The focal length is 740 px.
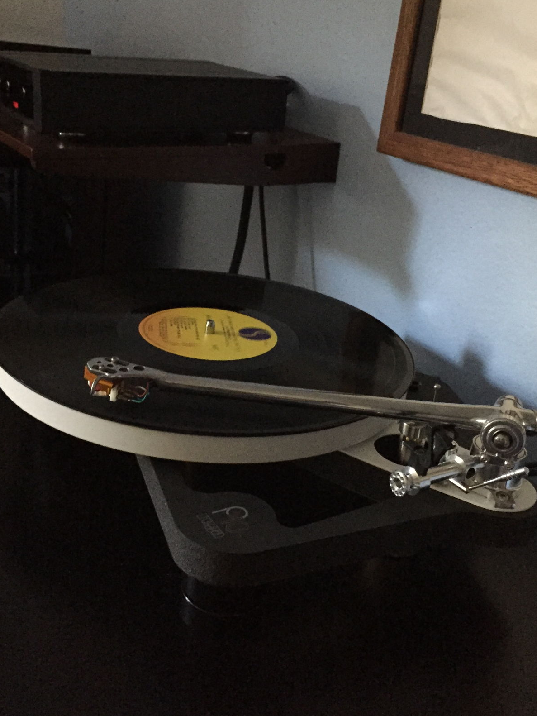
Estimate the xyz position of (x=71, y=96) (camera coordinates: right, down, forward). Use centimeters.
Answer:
(-23, -31, 86)

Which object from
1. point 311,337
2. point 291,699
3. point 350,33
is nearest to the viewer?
point 291,699

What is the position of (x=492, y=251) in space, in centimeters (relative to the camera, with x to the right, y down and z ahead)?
(26, -12, 85)

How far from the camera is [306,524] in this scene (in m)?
0.59

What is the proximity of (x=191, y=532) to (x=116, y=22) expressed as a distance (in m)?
1.33

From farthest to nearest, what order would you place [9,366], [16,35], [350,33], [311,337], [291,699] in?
1. [16,35]
2. [350,33]
3. [311,337]
4. [9,366]
5. [291,699]

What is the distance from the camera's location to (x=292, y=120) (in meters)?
1.14

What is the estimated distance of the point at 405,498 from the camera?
0.59 meters

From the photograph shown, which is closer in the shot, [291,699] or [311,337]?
[291,699]

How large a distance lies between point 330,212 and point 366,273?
0.12 m

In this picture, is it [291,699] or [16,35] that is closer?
[291,699]

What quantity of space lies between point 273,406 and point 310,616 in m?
0.17

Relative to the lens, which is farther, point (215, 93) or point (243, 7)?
point (243, 7)

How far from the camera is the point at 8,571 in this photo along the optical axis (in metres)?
0.59

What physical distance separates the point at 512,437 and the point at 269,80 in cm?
65

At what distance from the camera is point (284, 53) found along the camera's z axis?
3.69 feet

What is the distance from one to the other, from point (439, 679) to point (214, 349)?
37 centimetres

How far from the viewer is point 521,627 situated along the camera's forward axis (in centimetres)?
58

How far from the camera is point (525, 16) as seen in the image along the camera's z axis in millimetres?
757

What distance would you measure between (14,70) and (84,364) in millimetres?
459

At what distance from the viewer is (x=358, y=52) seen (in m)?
0.99

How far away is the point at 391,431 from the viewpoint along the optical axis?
0.68 meters

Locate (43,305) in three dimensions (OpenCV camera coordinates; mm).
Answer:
(-242, -57, 797)
